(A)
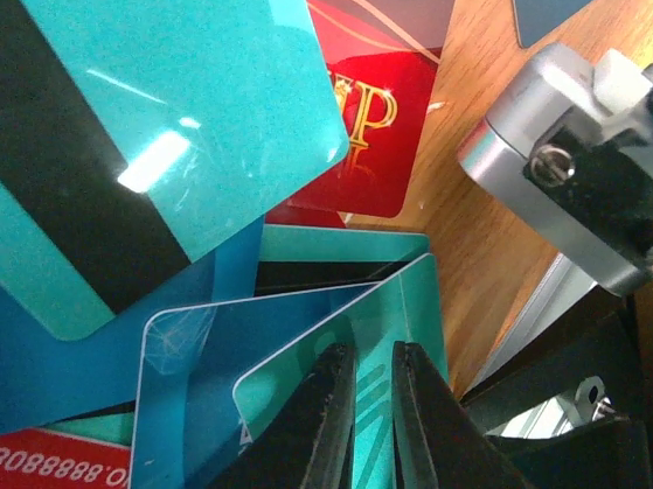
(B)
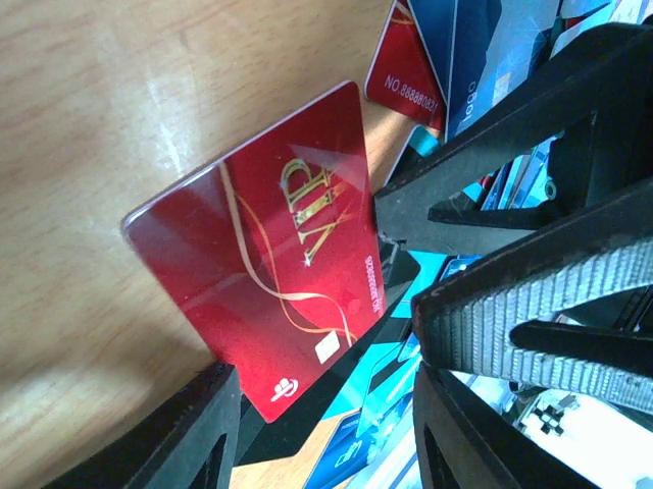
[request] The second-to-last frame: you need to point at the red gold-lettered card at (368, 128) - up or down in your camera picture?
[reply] That's a move up.
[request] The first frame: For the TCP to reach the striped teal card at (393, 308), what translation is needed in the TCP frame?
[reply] Roughly 0.4 centimetres right, 0.4 centimetres up and 1.4 centimetres forward.
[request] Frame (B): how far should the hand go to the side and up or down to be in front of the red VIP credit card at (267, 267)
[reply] Move 1.3 centimetres left and 2.8 centimetres up to align with the red VIP credit card at (267, 267).
